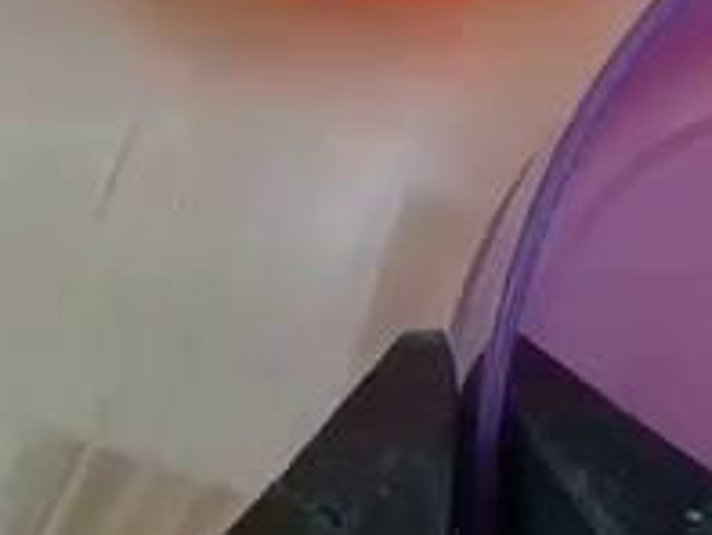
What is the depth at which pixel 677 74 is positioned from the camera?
0.132m

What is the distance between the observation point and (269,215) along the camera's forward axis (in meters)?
0.174

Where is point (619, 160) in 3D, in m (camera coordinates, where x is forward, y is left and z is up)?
(0.134, -0.030, 0.012)

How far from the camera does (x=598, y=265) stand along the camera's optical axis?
0.448 ft

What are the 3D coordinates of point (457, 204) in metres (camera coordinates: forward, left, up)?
(0.175, -0.015, 0.010)

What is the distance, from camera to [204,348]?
17.2cm

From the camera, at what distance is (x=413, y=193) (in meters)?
0.175

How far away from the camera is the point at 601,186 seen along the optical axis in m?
0.134

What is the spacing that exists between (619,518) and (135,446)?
11.1cm

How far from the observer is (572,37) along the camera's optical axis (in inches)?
6.99

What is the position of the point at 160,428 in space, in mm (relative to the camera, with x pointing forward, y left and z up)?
(171, 28, -23)

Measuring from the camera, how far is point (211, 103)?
17.5cm

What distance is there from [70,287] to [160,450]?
0.089 feet

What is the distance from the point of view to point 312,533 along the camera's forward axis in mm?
69
